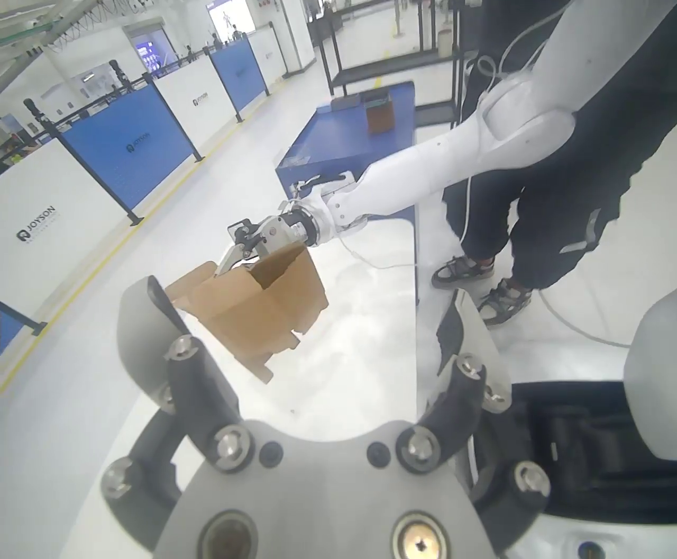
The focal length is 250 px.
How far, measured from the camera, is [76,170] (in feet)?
7.598

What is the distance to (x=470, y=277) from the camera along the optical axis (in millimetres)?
1207

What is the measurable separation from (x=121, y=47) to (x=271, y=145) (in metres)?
2.882

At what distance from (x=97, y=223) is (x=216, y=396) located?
11.641ft

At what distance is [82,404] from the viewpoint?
4.894 ft

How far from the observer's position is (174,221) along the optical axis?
8.816ft

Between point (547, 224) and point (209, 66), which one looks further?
point (209, 66)

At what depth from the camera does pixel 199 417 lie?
0.215 feet

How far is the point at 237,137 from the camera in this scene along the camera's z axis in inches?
158.29

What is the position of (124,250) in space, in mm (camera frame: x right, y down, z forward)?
(-2187, -309, 2609)

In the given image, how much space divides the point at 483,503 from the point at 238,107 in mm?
5567

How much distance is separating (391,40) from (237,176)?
174.47 inches

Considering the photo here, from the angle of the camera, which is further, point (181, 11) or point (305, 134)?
point (181, 11)

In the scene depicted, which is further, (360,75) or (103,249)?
(103,249)

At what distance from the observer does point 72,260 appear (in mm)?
2389

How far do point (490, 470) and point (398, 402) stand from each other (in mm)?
378

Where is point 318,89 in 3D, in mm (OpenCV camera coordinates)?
(-189, -3337, 4345)

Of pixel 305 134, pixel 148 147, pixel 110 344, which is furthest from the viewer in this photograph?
pixel 148 147

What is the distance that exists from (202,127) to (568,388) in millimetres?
4783

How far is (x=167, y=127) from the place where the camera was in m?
3.154

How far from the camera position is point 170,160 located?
10.567 ft

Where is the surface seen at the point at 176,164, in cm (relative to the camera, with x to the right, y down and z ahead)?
(-204.6, -153.6, 331.4)

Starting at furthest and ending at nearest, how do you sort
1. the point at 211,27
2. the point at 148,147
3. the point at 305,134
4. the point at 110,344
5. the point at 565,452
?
the point at 211,27 > the point at 148,147 > the point at 110,344 > the point at 305,134 > the point at 565,452
